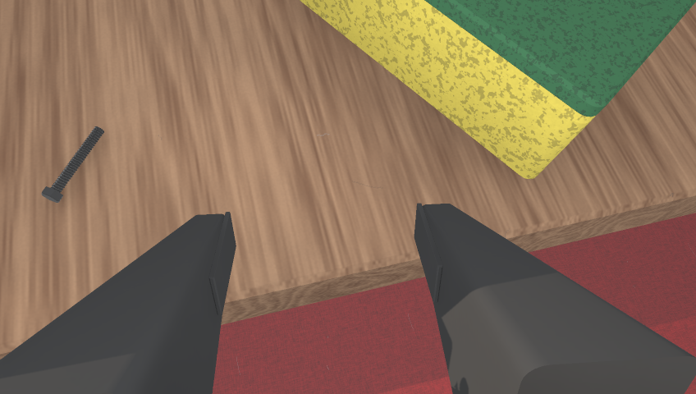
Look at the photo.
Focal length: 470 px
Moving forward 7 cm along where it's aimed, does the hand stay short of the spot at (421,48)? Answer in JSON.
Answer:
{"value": false}
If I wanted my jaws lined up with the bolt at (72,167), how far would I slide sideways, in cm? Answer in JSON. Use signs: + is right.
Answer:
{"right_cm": -7.0}
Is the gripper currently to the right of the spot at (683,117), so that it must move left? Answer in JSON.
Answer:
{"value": false}
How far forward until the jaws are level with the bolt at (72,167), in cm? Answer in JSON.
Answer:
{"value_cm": 3.3}
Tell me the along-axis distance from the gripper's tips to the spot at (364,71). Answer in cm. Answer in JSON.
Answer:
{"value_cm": 7.1}
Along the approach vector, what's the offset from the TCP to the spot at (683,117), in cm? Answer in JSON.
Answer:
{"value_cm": 5.9}
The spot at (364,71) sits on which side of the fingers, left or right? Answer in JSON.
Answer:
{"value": "right"}
